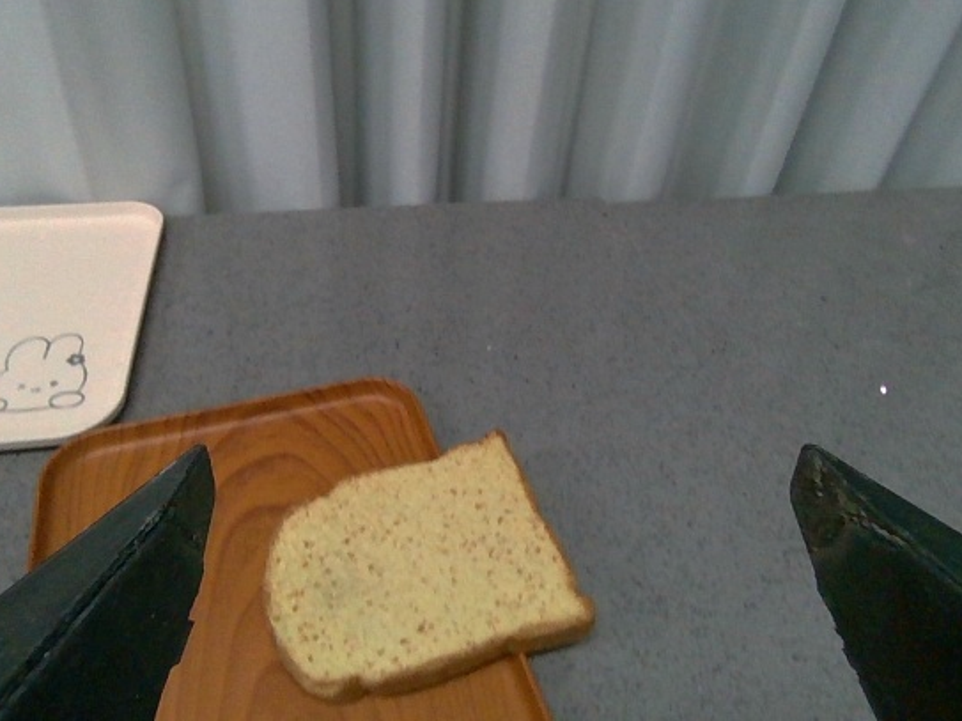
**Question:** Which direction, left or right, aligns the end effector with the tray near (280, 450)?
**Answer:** Left

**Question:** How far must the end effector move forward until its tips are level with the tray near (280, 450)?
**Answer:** Around 247 mm

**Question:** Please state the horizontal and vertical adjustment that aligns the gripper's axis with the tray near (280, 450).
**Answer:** 98 mm left, 219 mm down

